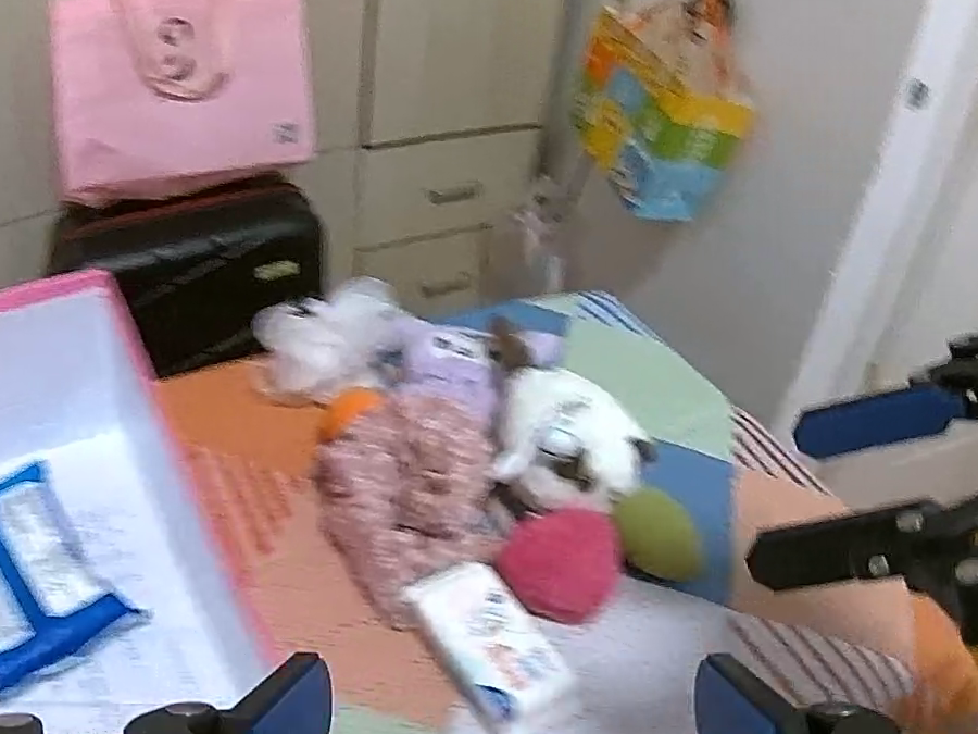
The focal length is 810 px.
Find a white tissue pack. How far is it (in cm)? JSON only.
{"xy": [497, 657], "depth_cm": 34.6}
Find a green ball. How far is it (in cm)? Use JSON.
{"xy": [660, 532], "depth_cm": 40.1}
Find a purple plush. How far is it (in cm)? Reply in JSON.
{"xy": [453, 352], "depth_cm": 48.8}
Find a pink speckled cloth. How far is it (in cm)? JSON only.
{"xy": [399, 483], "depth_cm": 40.3}
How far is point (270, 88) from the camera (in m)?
0.887
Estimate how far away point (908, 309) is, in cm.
97.8
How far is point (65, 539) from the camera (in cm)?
35.6
